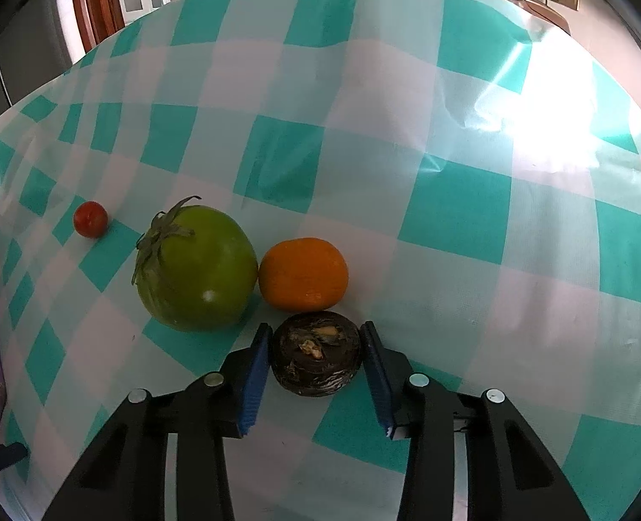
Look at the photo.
Input: Is it the case that point 208,290 lies farther from the camera than point 373,205?
1: No
2: Yes
Output: 1
Input: Compute the norm of the vector from point 208,290 to point 278,137.
1: 0.109 metres
2: 0.186 metres
Output: 1
Input: Would point 237,479 be farther from the viewpoint than point 433,170?
1: Yes
2: No
Output: 2
Input: Is point 168,216 out past 0.05 metres from the camera?
1: Yes
2: No
Output: 1
Input: Camera-wise, point 278,137 or point 132,151, which is closer?
1: point 278,137
2: point 132,151
Output: 1
Input: Find the distance between point 132,151 and point 373,205.
1: 0.068 metres
2: 0.221 metres
3: 0.122 metres
4: 0.037 metres
Output: 2
